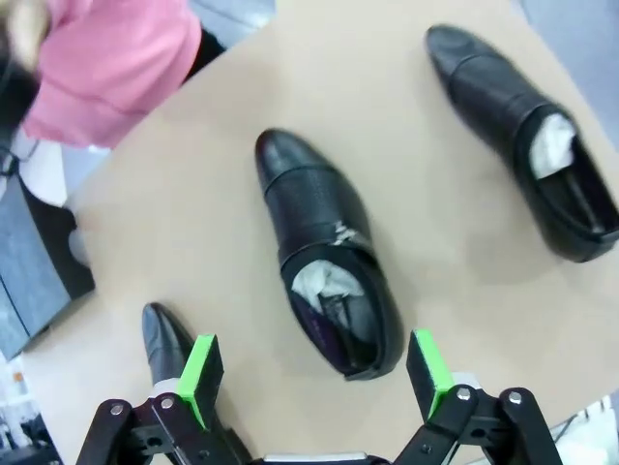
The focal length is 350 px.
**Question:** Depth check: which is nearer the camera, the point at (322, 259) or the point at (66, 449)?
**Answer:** The point at (322, 259).

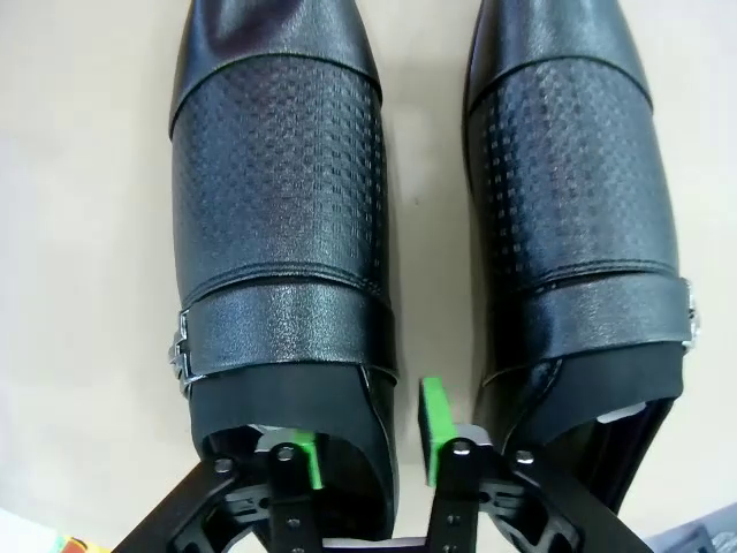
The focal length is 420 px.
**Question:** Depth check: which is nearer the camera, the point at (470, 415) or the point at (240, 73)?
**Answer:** The point at (240, 73).

